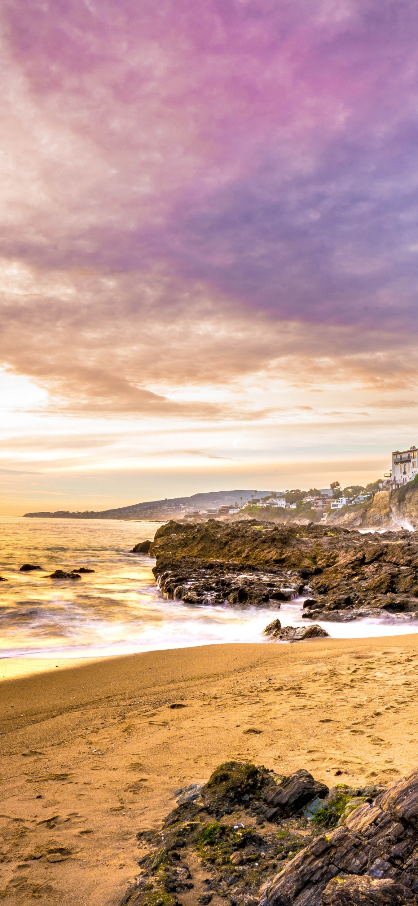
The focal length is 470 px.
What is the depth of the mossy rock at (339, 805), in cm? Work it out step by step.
Endpoints: (317, 825), (358, 789)
True size ≈ 38.7 cm
Size in the image = √((358 - 317)² + (825 - 789)²) = 55 px
Depth = focal length · true size / size in the image = 470 · 38.7 / 55 = 330.7 cm
